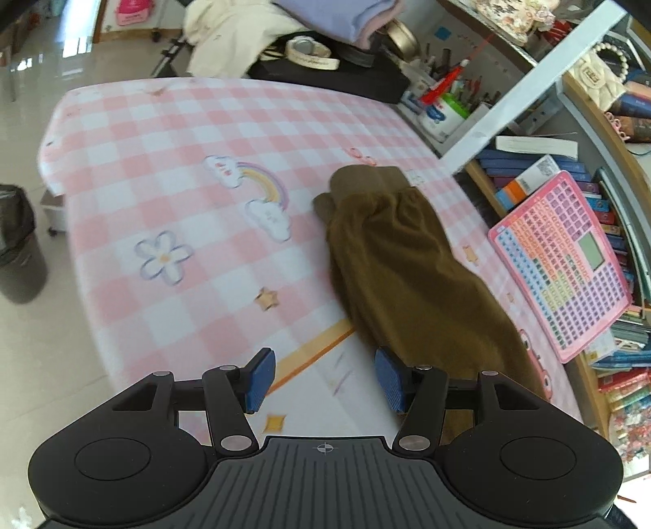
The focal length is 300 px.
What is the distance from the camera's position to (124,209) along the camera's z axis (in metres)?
0.17

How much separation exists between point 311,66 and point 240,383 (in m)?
0.47

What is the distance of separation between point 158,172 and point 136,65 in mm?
1729

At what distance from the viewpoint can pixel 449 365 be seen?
0.777ft

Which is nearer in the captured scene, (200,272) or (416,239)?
(200,272)

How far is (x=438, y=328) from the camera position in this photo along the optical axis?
0.815ft

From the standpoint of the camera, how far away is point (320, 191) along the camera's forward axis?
0.29 meters

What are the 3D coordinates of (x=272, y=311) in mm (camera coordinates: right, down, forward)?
(-37, 21, 203)

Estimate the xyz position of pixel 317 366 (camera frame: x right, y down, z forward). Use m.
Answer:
(-0.006, 0.058, 0.202)

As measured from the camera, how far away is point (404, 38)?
0.50 meters

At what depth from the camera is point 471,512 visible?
0.04 metres

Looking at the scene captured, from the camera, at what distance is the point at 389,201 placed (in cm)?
24.7

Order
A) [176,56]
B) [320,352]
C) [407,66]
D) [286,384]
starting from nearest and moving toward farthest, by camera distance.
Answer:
1. [286,384]
2. [320,352]
3. [407,66]
4. [176,56]

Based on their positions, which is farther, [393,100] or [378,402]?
[393,100]

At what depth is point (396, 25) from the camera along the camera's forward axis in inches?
18.75

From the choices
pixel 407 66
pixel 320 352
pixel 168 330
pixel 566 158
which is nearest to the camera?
pixel 168 330

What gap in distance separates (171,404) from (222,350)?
0.10 m

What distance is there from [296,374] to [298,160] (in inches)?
8.52

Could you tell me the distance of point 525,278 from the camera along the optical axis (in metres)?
0.46

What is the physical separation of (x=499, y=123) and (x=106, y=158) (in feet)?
1.88

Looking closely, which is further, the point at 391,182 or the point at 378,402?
the point at 391,182

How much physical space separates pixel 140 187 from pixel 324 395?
20.1cm

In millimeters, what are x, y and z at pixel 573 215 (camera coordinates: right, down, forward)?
(446, -117, 406)
